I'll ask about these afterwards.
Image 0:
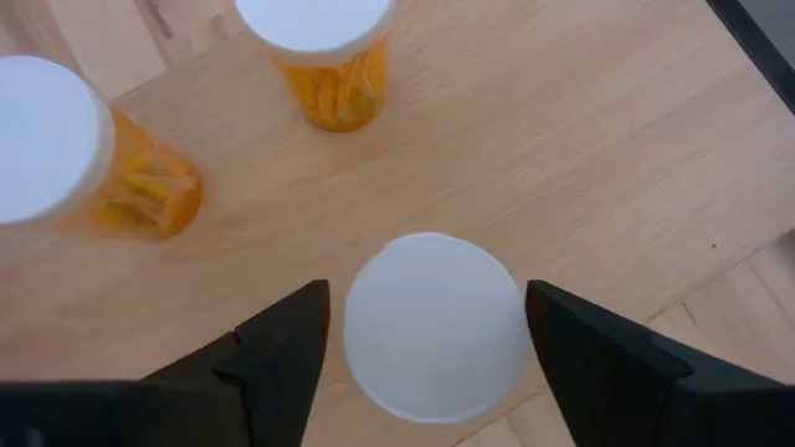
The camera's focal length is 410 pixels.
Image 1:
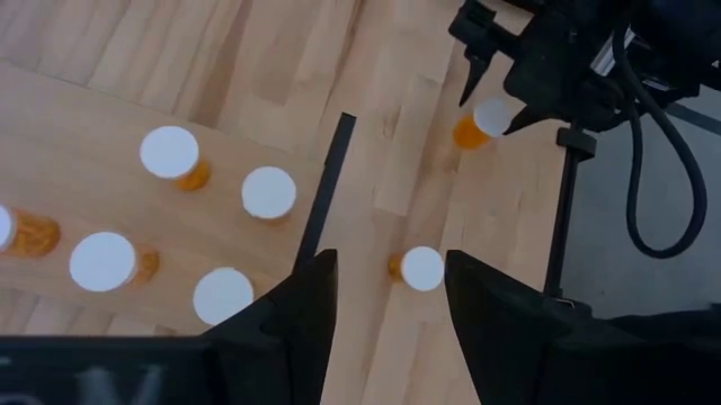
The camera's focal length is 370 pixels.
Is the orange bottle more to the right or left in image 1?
right
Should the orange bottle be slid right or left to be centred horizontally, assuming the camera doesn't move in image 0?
right
